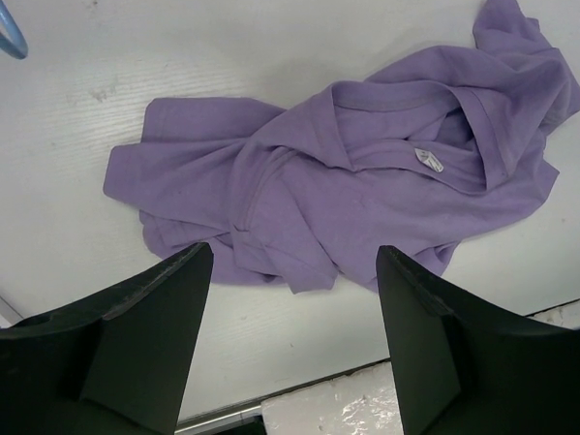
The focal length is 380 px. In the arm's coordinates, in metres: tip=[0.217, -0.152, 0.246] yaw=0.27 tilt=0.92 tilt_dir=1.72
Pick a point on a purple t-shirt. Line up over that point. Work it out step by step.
Purple t-shirt: at (416, 158)
Going straight down, the gripper lands at: (267, 234)
Gap right in the image ≈ 0.147 m
Gap up in the image ≈ 0.071 m
Image right, in the arm's axes = (cos(yaw), sin(yaw)) = (cos(0.27), sin(0.27)) = (0.964, 0.267)
Image up, in the arm's axes = (-sin(yaw), cos(yaw)) = (-0.267, 0.964)
Move = gap right · image right + gap up · image up = 0.147 · (0.964, 0.267) + 0.071 · (-0.267, 0.964) = (0.123, 0.108) m
Goal = tip + move = (0.217, -0.152) + (0.123, 0.108) = (0.340, -0.044) m
Distance to move = √(0.123² + 0.108²) = 0.164 m
Lined up before the move (within 0.02 m)? 0.164 ≥ 0.02, so no
